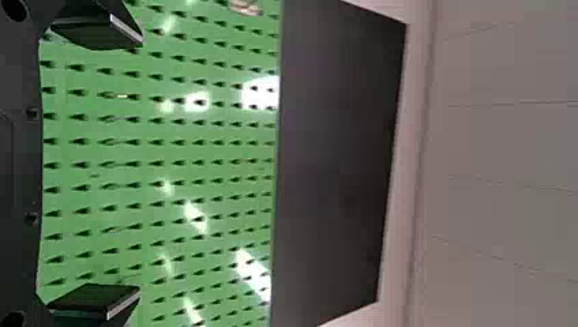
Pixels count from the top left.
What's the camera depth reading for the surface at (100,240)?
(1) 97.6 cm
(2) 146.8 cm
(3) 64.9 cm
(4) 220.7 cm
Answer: (3) 64.9 cm
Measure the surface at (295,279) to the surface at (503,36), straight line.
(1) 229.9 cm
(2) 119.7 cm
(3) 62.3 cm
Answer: (2) 119.7 cm
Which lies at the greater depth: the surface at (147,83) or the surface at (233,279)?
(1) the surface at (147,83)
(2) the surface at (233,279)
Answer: (2) the surface at (233,279)
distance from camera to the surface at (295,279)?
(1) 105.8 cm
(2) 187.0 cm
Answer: (1) 105.8 cm
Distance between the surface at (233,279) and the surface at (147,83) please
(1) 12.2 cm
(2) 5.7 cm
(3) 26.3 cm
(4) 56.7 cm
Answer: (4) 56.7 cm
